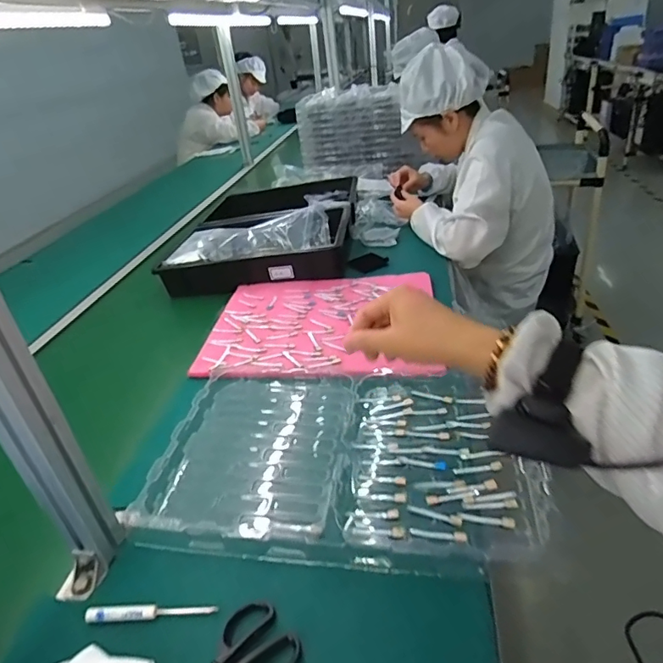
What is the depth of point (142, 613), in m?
0.482
